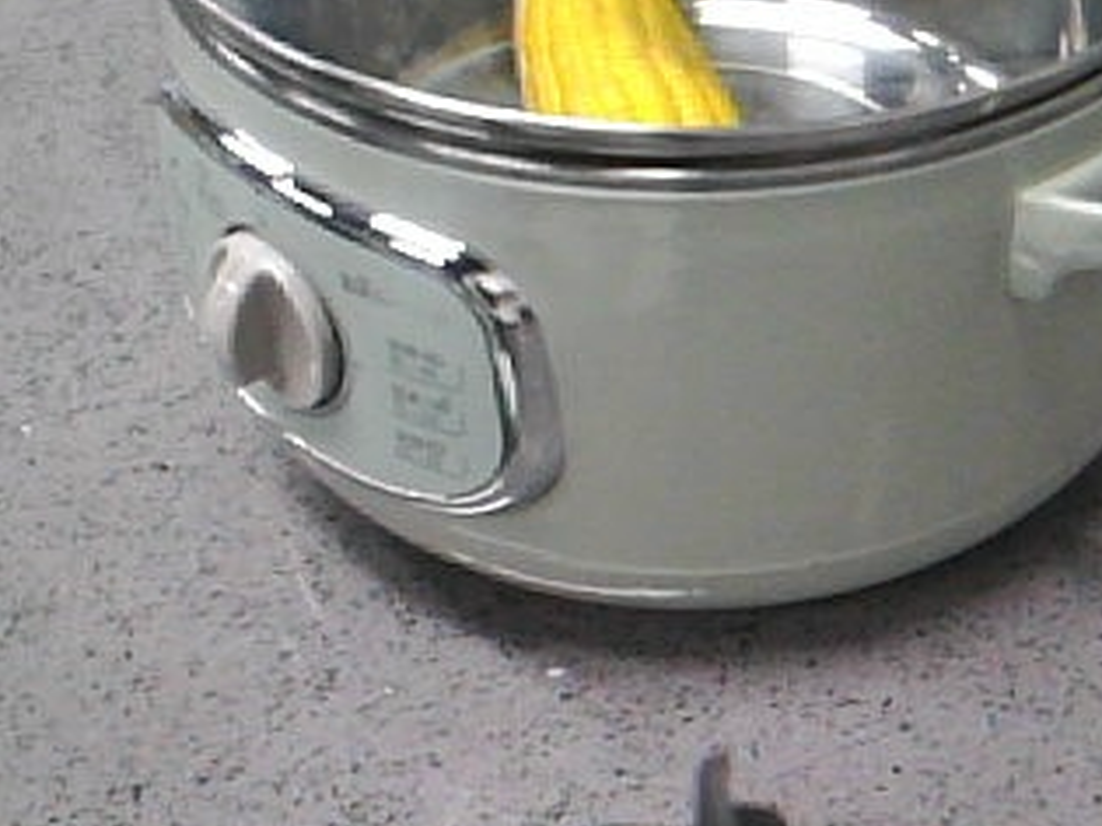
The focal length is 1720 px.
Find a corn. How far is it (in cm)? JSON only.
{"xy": [606, 40], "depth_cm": 41.2}
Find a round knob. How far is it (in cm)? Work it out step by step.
Position in the image: (264, 320)
Endpoints: (217, 245), (319, 409)
Size in the image = sqrt((319 - 217)**2 + (409 - 245)**2) = 193 px
Real size ~ 3.9 cm
Depth = focal length * real size / size in the image = 1720 * 3.9 / 193 = 34.8 cm
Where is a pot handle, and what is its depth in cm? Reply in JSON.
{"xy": [1065, 232], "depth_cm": 32.0}
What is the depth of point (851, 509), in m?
0.362
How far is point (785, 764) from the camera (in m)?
0.377
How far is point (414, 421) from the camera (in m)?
0.350
